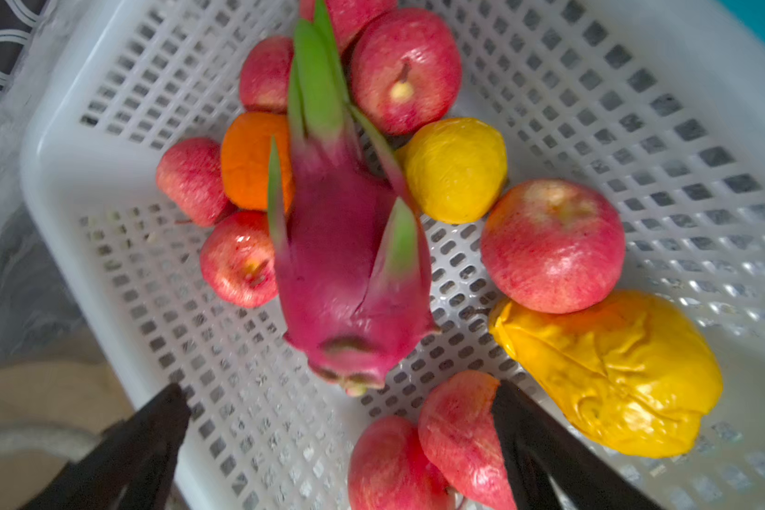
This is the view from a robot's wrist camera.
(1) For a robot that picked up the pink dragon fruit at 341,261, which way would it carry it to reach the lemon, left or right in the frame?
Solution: right
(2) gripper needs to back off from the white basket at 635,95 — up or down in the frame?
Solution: down
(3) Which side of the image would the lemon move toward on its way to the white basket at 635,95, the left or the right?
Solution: right
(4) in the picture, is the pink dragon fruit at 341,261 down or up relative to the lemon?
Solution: down
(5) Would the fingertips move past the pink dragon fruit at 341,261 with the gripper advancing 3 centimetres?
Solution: No
